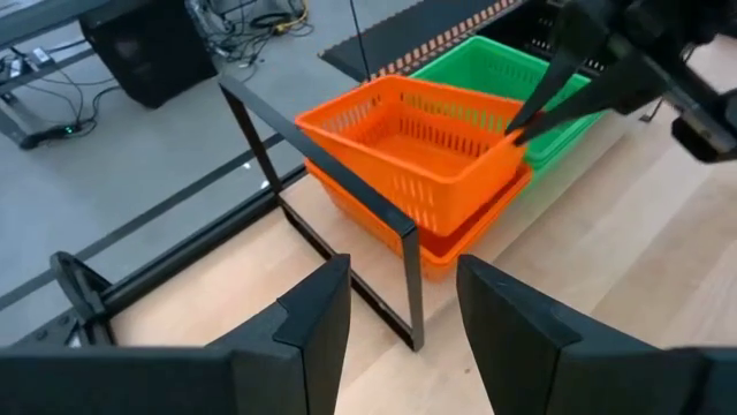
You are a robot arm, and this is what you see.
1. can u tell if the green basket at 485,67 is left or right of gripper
Should be right.
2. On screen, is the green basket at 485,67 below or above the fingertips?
In the frame, the green basket at 485,67 is above the fingertips.
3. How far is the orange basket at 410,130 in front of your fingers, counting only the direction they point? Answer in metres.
About 0.289 m, forward only.
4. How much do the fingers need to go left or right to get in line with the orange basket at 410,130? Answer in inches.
That's 1.1 in right.
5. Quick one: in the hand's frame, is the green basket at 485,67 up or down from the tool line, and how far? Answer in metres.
Move the gripper 0.064 m up.
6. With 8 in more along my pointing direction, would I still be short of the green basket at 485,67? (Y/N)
Y
